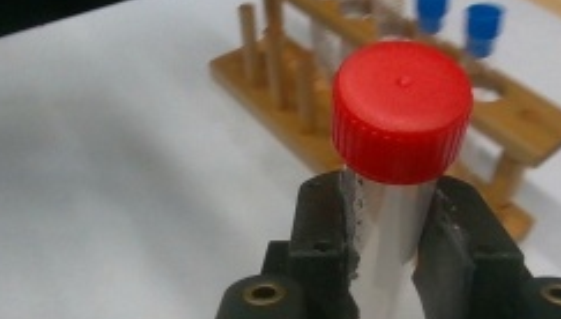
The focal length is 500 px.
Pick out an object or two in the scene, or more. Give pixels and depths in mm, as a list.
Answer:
- red cap (400,114): 59 mm

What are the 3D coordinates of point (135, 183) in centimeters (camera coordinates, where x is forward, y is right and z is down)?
(32.0, -8.8, 1.5)

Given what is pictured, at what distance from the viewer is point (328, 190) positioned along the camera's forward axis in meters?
0.09

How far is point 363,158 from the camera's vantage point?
6.2 cm

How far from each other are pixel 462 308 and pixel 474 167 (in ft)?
0.84

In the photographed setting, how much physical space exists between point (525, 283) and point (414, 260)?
2.3 cm

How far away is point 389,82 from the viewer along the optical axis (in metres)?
0.06

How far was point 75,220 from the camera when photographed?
0.30 metres

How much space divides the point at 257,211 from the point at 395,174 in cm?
23.9

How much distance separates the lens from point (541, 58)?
0.39 metres

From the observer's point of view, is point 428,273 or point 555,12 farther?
point 555,12

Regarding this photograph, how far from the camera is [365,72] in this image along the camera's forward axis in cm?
6.4

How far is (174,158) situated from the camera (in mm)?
334

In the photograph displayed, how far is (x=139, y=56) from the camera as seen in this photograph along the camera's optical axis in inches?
16.41

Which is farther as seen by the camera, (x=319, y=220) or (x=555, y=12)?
(x=555, y=12)

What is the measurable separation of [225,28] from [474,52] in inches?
10.44

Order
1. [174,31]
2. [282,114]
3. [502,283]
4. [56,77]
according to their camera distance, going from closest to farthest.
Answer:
[502,283], [282,114], [56,77], [174,31]

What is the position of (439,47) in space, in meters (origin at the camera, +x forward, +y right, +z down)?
(0.251, 0.081, -0.057)
